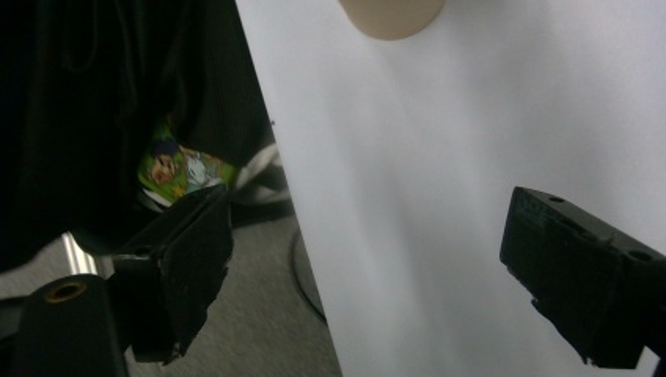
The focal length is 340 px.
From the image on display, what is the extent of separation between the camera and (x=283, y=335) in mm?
820

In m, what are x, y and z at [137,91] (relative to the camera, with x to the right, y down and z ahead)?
(-0.123, -0.061, 0.215)

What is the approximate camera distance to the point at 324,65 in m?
0.185

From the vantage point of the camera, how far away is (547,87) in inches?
6.39

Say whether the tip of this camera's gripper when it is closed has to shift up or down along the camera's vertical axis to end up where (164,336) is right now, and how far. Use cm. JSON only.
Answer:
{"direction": "down", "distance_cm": 2.3}

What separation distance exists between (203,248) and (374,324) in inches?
5.17

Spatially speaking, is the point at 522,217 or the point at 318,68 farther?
the point at 318,68

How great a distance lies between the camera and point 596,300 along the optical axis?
0.197ft

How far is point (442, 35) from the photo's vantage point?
0.171 m

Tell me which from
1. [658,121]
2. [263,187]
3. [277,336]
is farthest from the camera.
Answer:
[277,336]

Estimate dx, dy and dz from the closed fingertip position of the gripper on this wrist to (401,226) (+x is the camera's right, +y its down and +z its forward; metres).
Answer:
(0.027, 0.014, 0.067)

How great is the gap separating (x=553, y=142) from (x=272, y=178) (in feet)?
0.630

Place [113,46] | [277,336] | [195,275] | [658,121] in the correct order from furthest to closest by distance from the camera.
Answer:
[277,336] > [113,46] > [658,121] > [195,275]

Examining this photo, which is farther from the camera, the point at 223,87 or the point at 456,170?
the point at 223,87

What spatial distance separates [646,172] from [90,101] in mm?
301

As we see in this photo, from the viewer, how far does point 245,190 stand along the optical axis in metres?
0.282

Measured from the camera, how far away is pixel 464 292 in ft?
0.569

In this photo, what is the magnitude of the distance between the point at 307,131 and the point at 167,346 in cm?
13.6

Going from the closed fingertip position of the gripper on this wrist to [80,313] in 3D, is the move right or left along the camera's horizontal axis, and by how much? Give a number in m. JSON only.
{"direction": "left", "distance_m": 0.051}

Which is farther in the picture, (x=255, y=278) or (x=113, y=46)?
(x=255, y=278)

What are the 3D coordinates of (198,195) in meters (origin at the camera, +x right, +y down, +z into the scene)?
(-0.035, 0.002, 0.089)

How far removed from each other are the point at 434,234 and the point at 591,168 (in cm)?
7.9

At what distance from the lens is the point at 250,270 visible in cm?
83.3

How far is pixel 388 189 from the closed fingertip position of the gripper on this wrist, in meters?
0.071

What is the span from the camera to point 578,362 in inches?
6.43

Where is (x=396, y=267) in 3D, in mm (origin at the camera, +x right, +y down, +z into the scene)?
(34, 42, 180)

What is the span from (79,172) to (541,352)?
299 mm
